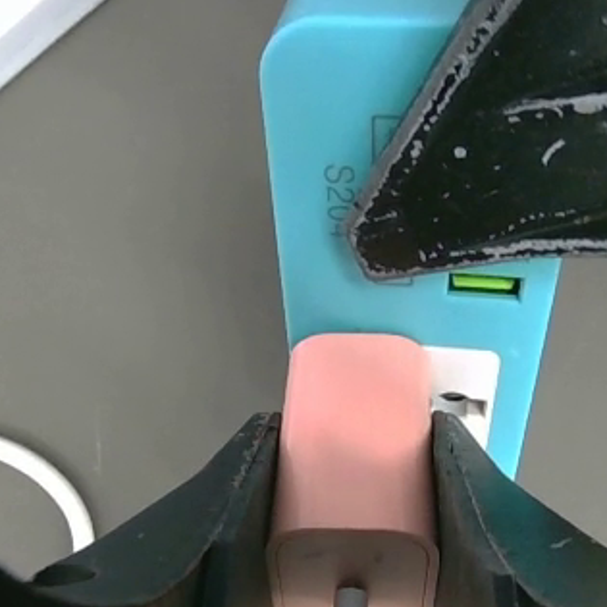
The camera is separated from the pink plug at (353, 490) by 11.5 centimetres.
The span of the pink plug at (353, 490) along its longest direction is 4.3 centimetres.
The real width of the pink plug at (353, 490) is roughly 2.4 centimetres.
